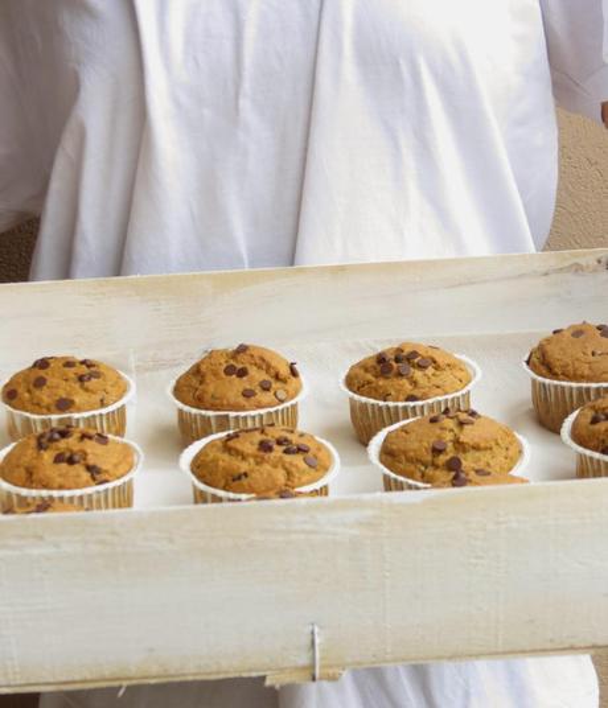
The span of the white paper liner at <414, 484> along its longest direction is 7.2 cm.
The estimated length of the muffin at <447, 452> is 7.0 cm.
The muffin at <447, 452> and the white paper liner at <414, 484> sit about 2.3 cm from each other.
